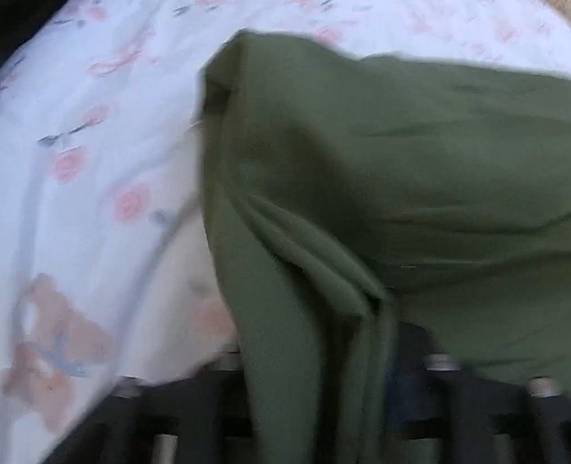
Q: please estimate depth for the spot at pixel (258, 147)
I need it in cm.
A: About 10.7 centimetres
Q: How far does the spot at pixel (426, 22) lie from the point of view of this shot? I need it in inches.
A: About 10.3 inches
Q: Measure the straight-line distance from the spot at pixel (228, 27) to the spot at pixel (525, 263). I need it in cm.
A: About 22.9 centimetres
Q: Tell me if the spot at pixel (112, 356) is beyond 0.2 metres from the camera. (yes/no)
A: No
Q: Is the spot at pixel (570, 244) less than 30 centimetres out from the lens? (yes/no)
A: Yes
